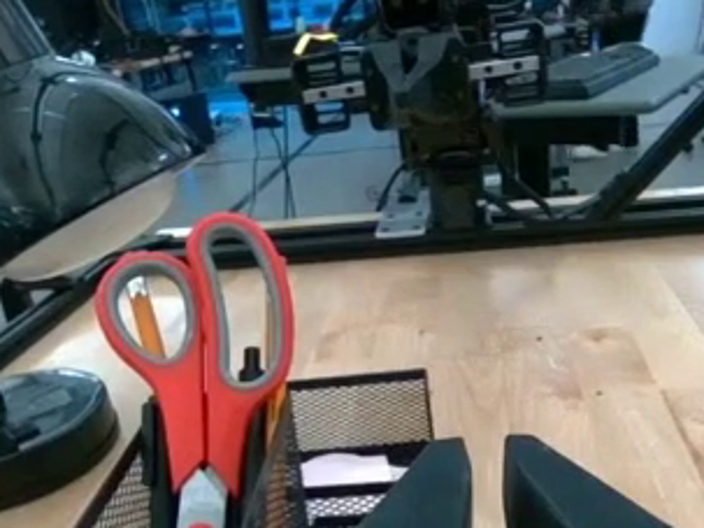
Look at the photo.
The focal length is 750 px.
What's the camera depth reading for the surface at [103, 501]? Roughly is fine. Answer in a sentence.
The surface at [103, 501] lies at roughly 26 cm from the camera.
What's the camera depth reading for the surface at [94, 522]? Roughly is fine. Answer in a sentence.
The surface at [94, 522] lies at roughly 26 cm from the camera.
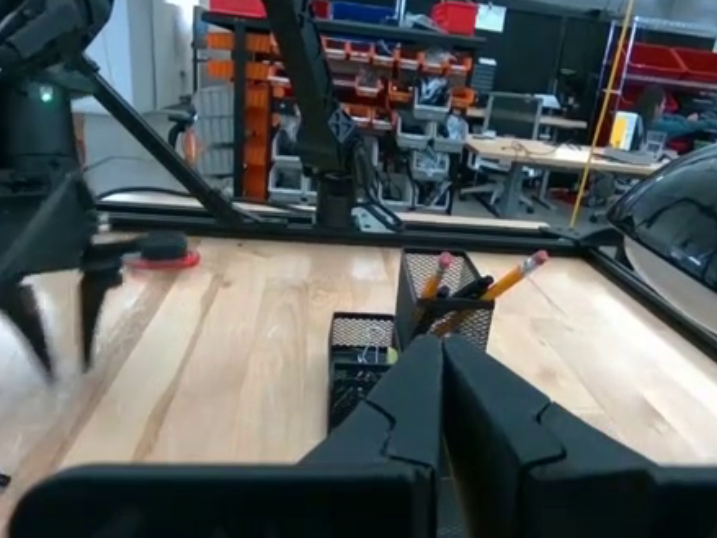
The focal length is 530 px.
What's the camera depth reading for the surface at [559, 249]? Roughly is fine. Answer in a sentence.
The surface at [559, 249] lies at roughly 76 cm from the camera.
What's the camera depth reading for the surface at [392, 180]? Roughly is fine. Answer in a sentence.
The surface at [392, 180] lies at roughly 240 cm from the camera.
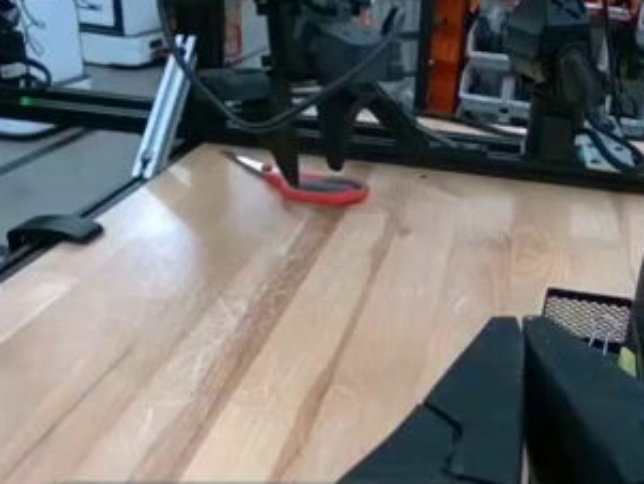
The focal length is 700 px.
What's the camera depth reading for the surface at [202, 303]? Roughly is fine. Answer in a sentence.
The surface at [202, 303] lies at roughly 47 cm from the camera.
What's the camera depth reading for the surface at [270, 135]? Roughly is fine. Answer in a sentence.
The surface at [270, 135] lies at roughly 57 cm from the camera.
